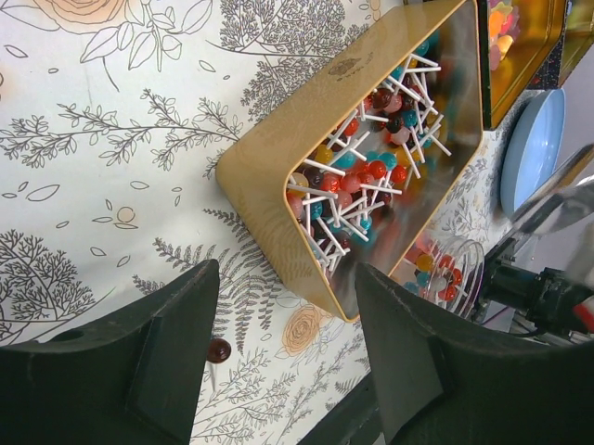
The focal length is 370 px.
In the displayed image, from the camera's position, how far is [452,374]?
0.062 meters

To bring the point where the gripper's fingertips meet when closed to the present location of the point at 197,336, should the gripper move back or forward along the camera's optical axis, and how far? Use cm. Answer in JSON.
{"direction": "back", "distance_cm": 3.3}

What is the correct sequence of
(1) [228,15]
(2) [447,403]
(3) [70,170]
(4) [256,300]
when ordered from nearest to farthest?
(2) [447,403]
(3) [70,170]
(1) [228,15]
(4) [256,300]

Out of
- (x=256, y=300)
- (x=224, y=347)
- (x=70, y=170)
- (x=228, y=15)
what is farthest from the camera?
(x=256, y=300)

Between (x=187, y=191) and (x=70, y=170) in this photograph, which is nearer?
(x=70, y=170)

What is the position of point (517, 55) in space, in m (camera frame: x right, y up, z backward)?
(0.221, 0.165, -0.348)

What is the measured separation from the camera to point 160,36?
0.487 ft

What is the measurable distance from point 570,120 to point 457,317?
75.6cm

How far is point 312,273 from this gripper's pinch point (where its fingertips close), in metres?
0.043

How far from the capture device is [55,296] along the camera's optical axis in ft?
0.480

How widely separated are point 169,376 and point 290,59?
0.170 metres

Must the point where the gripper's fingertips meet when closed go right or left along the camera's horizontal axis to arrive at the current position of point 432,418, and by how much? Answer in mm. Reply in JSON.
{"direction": "right", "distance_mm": 29}

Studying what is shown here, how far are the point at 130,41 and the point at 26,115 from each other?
48 millimetres

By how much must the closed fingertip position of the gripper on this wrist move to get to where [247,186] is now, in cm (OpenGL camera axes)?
(-1.8, 3.6, -1.7)

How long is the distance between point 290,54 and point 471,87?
136 mm

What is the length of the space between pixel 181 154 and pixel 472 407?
0.150 metres

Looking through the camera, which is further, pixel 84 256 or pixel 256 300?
pixel 256 300

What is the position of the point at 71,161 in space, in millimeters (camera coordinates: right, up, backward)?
(-84, 25, -138)

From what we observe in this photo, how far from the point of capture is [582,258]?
22.9cm

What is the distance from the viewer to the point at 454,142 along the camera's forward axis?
0.285 m

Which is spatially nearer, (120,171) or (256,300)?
(120,171)

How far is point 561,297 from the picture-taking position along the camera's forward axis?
47.8 cm

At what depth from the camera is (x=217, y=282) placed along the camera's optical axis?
0.150m

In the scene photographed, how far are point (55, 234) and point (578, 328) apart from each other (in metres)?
0.571

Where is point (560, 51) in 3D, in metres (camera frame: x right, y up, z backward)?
(0.267, 0.172, -0.355)

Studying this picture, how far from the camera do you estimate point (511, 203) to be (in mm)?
480

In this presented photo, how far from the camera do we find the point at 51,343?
2.58 inches
